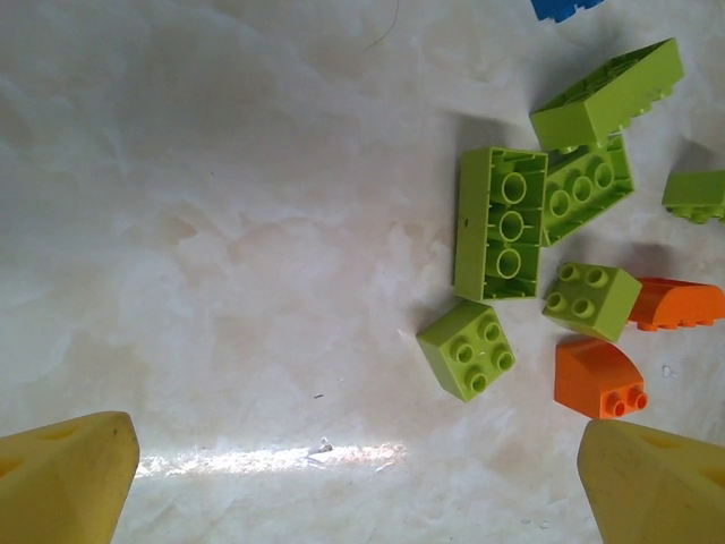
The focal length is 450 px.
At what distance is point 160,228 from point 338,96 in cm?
8.4

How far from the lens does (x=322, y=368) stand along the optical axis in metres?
0.188

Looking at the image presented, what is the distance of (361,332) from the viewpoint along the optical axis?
0.632ft

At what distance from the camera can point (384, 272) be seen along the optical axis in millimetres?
193

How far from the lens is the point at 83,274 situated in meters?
0.149

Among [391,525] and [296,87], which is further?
[391,525]

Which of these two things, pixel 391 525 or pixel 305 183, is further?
pixel 391 525

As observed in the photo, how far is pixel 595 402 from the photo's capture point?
0.220 meters

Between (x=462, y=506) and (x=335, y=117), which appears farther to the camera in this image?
(x=462, y=506)

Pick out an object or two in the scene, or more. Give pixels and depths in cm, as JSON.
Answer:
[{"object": "small green lego", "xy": [466, 349], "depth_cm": 19.1}]

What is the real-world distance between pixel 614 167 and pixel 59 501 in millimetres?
258

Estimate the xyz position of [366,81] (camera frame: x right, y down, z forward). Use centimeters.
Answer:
(0.5, -7.8, 17.9)

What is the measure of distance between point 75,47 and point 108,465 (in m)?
0.129

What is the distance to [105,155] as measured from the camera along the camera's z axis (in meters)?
0.147

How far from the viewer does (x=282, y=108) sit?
167mm

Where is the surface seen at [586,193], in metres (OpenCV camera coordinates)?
(0.114, -0.041, 0.219)

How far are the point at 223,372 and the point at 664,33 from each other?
0.941 feet

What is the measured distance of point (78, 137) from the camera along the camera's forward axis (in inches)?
5.64
